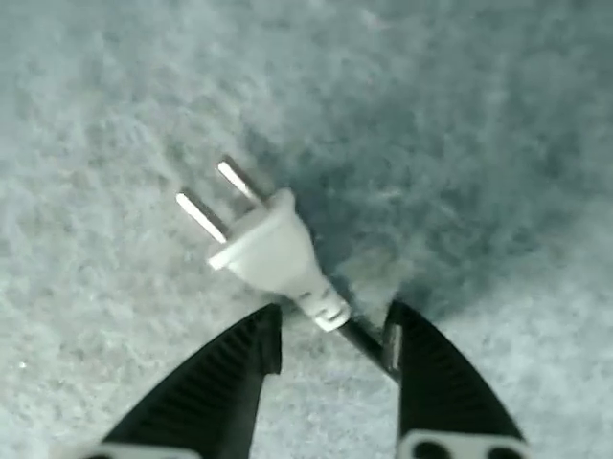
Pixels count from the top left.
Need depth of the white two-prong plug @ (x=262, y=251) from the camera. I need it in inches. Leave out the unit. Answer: 3.8
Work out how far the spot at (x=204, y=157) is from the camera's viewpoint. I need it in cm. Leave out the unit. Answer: 10.1
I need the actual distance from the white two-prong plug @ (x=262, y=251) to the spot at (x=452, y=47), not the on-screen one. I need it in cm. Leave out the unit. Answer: 6.0
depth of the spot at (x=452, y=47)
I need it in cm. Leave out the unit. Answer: 9.2
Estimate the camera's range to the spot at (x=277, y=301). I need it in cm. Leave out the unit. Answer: 11.8
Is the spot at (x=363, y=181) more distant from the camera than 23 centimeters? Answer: no
